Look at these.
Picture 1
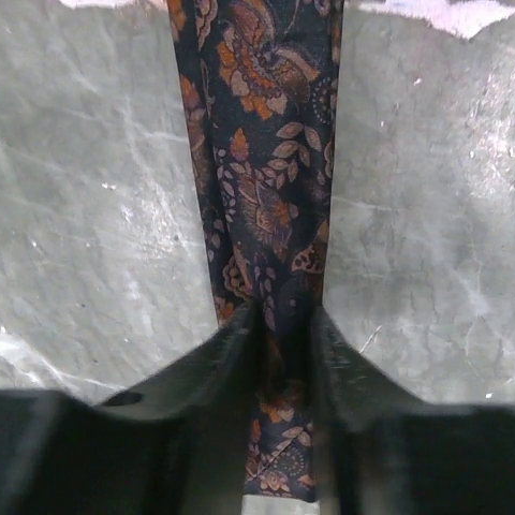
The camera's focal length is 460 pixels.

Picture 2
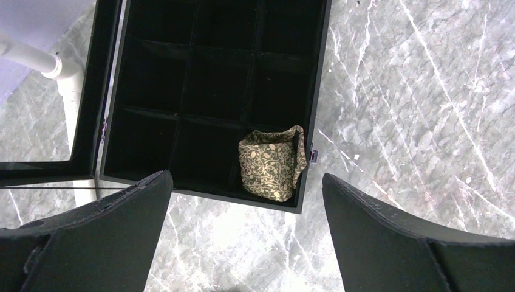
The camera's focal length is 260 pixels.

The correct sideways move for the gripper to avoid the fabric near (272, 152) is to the left.
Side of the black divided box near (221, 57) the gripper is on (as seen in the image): right
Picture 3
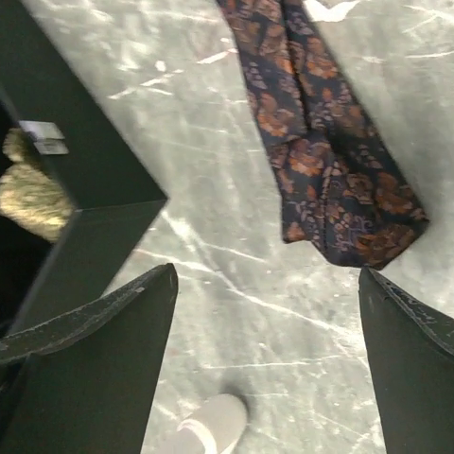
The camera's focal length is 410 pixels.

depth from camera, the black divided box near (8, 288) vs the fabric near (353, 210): farther
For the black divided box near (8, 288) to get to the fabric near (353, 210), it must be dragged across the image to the right.
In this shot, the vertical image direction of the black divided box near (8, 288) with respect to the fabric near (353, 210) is down.
